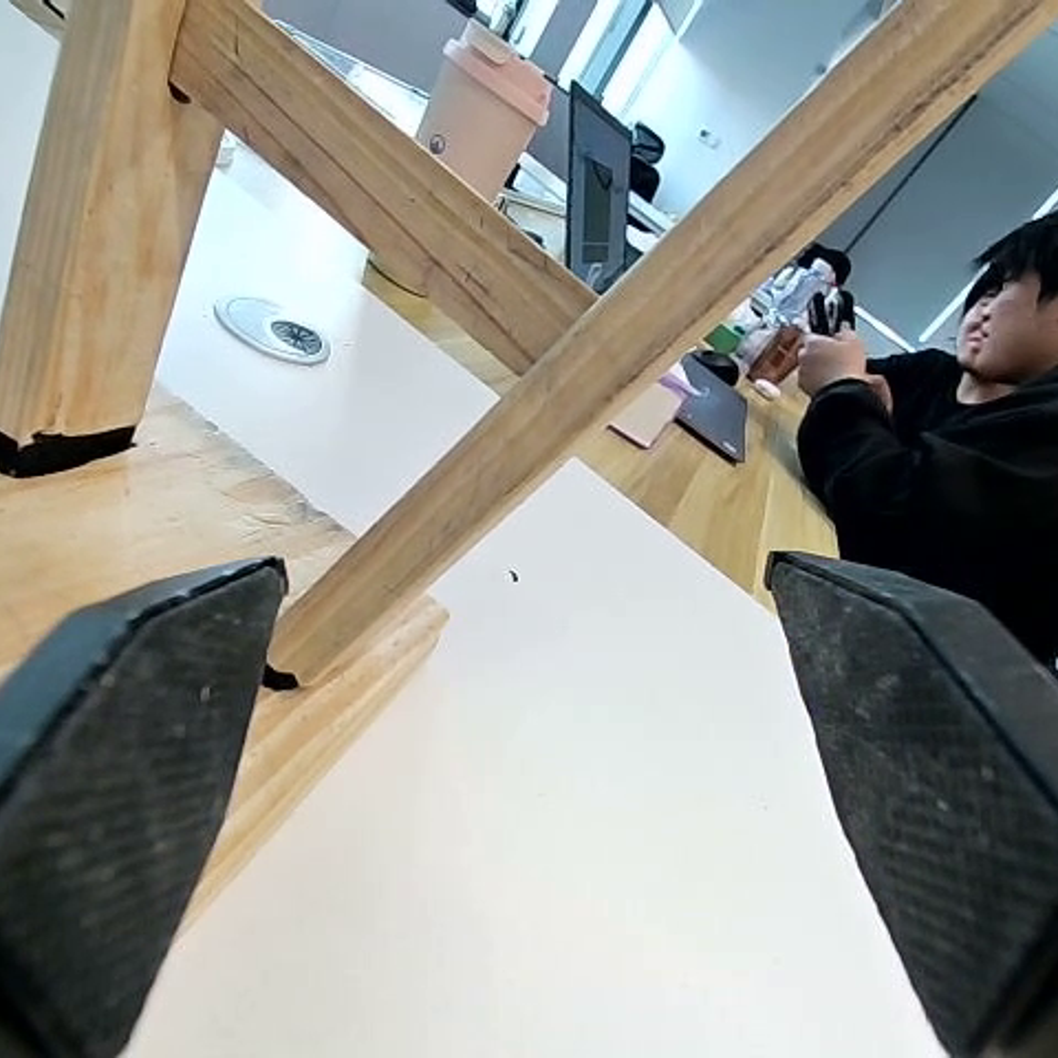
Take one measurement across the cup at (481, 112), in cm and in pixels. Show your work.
True size ≈ 7.9 cm
Edges: (436, 84), (529, 143)
Apparent size = sqrt((529 - 436)^2 + (143 - 84)^2) = 110 px
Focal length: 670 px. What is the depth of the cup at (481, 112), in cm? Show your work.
Depth = focal length * true size / apparent size = 670 * 7.9 / 110 = 48.1 cm
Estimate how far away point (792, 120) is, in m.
0.112
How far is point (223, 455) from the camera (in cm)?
23.9
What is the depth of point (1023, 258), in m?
0.822
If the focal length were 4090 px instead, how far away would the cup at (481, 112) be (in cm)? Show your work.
Depth = focal length * true size / apparent size = 4090 * 7.9 / 110 = 293.7 cm
